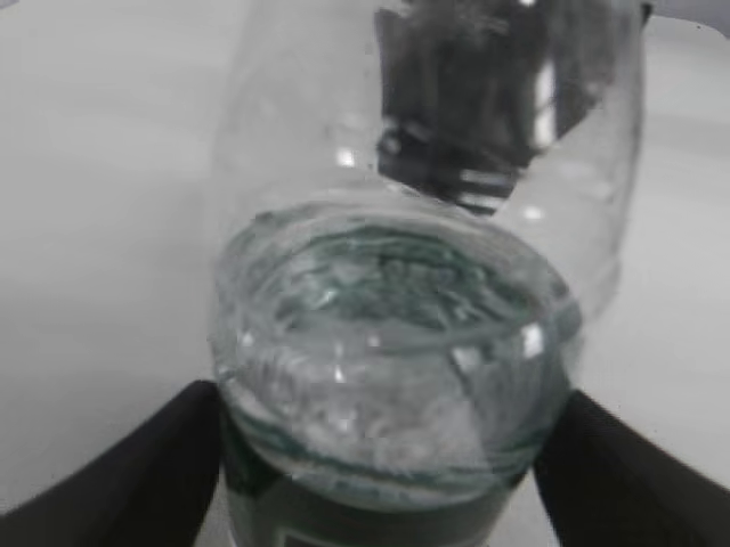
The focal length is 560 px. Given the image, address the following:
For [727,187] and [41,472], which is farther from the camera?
[727,187]

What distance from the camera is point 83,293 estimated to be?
0.693ft

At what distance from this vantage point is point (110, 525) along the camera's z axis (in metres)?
0.072

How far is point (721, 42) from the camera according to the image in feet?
1.672

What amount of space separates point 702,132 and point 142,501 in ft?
1.293

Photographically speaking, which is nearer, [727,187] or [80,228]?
[80,228]

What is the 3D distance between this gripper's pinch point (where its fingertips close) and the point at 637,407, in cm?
11.8

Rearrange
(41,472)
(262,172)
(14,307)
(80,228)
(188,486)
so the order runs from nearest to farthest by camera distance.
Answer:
(188,486) → (41,472) → (14,307) → (80,228) → (262,172)

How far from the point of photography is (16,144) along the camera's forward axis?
0.283 metres

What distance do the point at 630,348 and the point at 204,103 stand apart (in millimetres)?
262

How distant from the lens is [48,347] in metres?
0.191

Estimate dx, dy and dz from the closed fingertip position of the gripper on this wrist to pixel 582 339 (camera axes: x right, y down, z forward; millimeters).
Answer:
(80, -3, 96)

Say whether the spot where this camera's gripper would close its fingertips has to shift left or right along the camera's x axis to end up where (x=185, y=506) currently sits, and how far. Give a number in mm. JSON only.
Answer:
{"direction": "left", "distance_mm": 34}

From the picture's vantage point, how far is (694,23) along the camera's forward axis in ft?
1.803

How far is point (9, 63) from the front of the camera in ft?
1.152

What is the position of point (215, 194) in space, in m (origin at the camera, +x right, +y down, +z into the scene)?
(-0.071, -0.029, 0.268)

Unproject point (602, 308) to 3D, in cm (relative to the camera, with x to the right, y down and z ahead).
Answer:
(9.7, 2.2, 23.0)

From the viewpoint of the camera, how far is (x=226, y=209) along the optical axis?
26.0 cm

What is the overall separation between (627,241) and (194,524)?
0.233 metres

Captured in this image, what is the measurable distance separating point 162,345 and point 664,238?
230mm

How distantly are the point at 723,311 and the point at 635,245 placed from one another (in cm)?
4.7

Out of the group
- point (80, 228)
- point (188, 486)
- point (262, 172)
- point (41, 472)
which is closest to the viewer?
point (188, 486)

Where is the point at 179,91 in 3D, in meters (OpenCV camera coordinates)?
(-0.112, -0.099, 0.342)

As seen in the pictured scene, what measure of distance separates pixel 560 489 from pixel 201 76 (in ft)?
1.089

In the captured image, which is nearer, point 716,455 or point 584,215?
point 716,455

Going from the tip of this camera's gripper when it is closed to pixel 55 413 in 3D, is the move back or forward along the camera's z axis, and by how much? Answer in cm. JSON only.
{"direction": "forward", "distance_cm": 5.3}

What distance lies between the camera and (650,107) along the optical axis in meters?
0.388
